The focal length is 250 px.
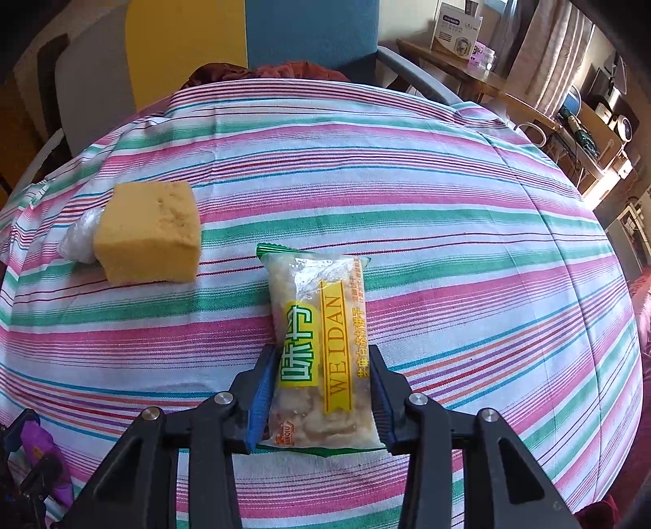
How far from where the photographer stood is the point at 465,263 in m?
0.151

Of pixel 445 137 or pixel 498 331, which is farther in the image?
pixel 445 137

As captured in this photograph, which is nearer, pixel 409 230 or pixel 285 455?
pixel 285 455

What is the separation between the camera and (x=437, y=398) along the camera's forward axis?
11.3cm

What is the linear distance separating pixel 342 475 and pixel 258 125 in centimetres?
28.3

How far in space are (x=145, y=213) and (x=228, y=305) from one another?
0.230 feet

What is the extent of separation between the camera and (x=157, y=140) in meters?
0.182

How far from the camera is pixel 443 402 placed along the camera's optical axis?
11.2cm

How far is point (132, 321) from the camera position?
122mm

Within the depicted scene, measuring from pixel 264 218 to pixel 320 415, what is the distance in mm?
122

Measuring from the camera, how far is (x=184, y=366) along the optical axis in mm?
114

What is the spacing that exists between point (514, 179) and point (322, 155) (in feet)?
0.744

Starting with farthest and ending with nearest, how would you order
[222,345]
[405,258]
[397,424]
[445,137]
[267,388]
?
1. [445,137]
2. [405,258]
3. [222,345]
4. [267,388]
5. [397,424]

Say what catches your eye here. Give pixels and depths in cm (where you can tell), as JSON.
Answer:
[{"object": "striped tablecloth", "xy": [447, 227], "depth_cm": 16.3}, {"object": "purple packet", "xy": [36, 443]}, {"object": "yellow sponge block", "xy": [149, 234], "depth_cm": 9.9}, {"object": "white box", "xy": [455, 29]}]

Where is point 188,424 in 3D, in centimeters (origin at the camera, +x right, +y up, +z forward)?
(-4.4, -4.7, 6.5)

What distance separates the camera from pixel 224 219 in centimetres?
15.6

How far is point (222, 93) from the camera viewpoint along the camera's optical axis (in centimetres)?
20.7

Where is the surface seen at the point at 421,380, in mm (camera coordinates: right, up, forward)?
(54, -51, 118)
